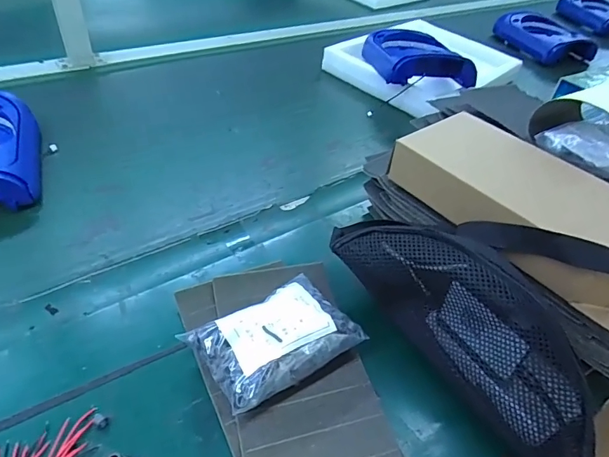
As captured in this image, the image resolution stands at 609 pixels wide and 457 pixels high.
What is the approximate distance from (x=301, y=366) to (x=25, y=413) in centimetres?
22.7

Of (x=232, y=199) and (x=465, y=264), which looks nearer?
(x=465, y=264)

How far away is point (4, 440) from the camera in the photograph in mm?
338

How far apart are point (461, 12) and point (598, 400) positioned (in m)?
1.03

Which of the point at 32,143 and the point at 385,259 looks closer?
the point at 385,259

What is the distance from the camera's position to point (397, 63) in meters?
0.74

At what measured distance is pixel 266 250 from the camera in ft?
1.68

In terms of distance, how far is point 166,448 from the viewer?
0.34 meters

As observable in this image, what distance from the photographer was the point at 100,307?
43.6 centimetres

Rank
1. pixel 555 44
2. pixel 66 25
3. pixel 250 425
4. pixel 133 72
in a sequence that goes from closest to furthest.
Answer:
1. pixel 250 425
2. pixel 66 25
3. pixel 133 72
4. pixel 555 44

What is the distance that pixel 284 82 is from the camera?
2.881 feet

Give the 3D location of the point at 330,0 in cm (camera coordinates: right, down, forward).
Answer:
(7.6, -65.9, 126.3)

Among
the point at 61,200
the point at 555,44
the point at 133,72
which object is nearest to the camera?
the point at 61,200

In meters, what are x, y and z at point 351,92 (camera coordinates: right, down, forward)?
(0.092, -0.263, 0.841)

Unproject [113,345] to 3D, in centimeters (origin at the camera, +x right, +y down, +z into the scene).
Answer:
(-17.7, 10.9, 40.5)

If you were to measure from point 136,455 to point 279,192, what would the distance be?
1.181ft

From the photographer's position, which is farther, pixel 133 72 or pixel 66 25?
pixel 133 72

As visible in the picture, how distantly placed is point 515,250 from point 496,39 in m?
0.89

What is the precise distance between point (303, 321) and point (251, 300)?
8.8 cm

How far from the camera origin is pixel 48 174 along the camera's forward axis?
1.913 feet

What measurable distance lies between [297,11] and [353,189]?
0.95 m

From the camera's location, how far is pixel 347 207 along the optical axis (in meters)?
0.57

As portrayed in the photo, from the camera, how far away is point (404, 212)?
0.53 m
